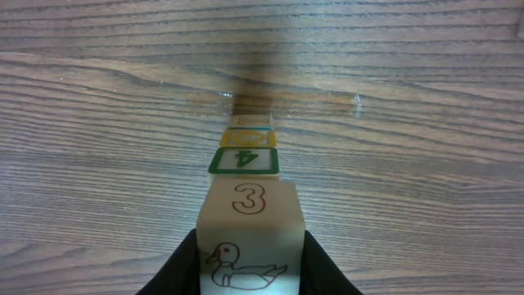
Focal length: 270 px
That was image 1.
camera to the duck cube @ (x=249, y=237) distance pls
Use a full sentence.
In this image, the depth of the duck cube @ (x=249, y=237) is roughly 2.9 in.
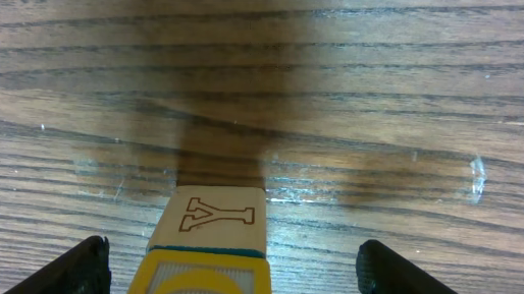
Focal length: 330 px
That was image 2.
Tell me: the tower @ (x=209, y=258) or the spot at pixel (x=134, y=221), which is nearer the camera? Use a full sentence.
Looking at the tower @ (x=209, y=258) and the spot at pixel (x=134, y=221), what sits nearer the lens is the tower @ (x=209, y=258).
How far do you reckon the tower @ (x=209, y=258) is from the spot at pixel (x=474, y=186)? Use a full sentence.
The segment joining the tower @ (x=209, y=258) and the spot at pixel (x=474, y=186) has a length of 3.4 in.
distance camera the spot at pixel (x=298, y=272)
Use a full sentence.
The range from the camera to the spot at pixel (x=298, y=272) is 4.8 in.
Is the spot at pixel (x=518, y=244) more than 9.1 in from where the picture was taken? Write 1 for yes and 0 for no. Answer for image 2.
0
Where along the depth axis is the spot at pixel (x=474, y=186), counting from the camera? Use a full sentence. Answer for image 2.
The camera is separated from the spot at pixel (x=474, y=186) by 4.3 in.
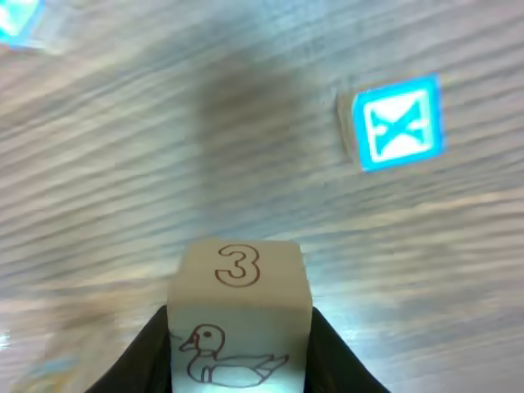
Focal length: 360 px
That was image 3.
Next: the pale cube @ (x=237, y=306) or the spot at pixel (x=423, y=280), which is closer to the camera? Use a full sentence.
Of the pale cube @ (x=237, y=306) and the spot at pixel (x=423, y=280), the lower depth value goes to the pale cube @ (x=237, y=306).
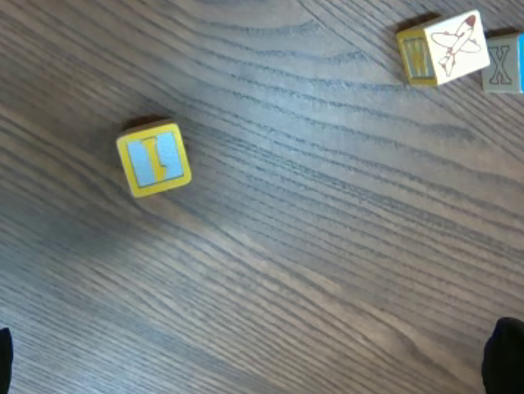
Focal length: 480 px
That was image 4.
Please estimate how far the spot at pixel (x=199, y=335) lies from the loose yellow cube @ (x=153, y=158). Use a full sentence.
The loose yellow cube @ (x=153, y=158) lies at a distance from the spot at pixel (x=199, y=335) of about 4.6 in.
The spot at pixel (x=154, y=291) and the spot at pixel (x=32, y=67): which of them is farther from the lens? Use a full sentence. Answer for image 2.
Comparing the spot at pixel (x=32, y=67) and the spot at pixel (x=154, y=291), the more distant object is the spot at pixel (x=32, y=67).
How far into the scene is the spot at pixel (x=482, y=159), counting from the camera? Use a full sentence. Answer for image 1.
Along the camera's viewing axis, the spot at pixel (x=482, y=159) is 7.7 in out.
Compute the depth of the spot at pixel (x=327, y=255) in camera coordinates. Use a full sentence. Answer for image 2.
From where the picture was taken, the spot at pixel (x=327, y=255) is about 4.7 in away.
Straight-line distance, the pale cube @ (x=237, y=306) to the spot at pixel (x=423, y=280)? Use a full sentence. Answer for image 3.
Measured point to point, the pale cube @ (x=237, y=306) and the spot at pixel (x=423, y=280) are 5.7 in apart.
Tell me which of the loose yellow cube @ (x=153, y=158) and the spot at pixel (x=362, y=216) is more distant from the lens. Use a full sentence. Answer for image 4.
Seen from the camera, of the loose yellow cube @ (x=153, y=158) and the spot at pixel (x=362, y=216) the further one is the spot at pixel (x=362, y=216).
